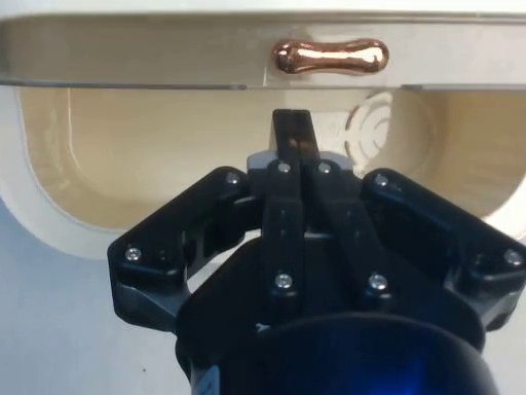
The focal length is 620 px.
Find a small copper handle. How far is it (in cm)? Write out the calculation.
Pixel: (328, 56)
Edge pixels: (271, 57), (388, 57)
Size in pixels = 388 - 271 = 117 px
True size ≈ 4.7 cm
Depth = focal length × true size / size in pixels = 620 × 4.7 / 117 = 24.9 cm
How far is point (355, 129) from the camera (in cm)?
50.5
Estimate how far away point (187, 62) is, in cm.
26.4
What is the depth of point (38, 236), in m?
0.38
